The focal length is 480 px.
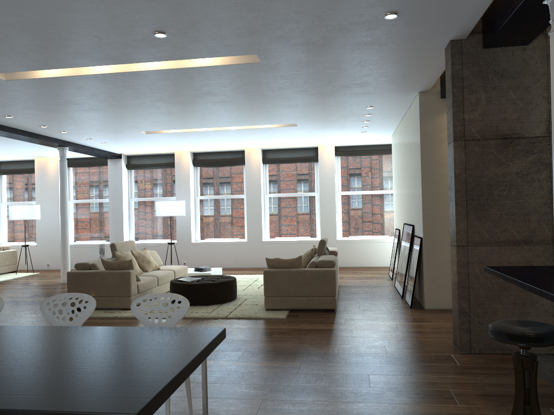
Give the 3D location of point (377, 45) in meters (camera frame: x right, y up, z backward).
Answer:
(0.99, 1.58, -4.69)

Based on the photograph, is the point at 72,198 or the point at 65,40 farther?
the point at 72,198

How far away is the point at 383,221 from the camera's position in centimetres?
1190

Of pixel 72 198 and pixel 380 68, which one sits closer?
pixel 380 68

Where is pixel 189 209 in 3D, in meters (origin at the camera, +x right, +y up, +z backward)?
(-2.23, -0.06, -12.27)

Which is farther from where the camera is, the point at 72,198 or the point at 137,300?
the point at 72,198

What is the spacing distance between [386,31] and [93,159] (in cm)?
1049

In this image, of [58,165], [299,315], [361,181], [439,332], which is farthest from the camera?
[58,165]

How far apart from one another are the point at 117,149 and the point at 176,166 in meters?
1.51

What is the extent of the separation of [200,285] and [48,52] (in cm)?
381

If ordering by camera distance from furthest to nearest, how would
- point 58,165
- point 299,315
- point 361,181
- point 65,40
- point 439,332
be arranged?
point 58,165
point 361,181
point 299,315
point 439,332
point 65,40

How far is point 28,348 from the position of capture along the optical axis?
8.03ft

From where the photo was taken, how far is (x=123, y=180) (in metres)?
12.6

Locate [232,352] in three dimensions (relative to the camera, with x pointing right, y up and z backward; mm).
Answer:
(-442, -1451, -4810)

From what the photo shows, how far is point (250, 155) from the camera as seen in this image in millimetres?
12045

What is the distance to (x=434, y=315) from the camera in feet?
20.3

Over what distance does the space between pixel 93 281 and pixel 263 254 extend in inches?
216

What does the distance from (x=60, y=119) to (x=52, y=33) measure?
3.96m

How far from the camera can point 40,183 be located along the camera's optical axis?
12864 millimetres

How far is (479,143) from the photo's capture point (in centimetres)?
455

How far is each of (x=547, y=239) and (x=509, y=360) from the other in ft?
3.83

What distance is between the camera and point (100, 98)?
6514 mm

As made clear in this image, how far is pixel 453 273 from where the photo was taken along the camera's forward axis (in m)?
4.72
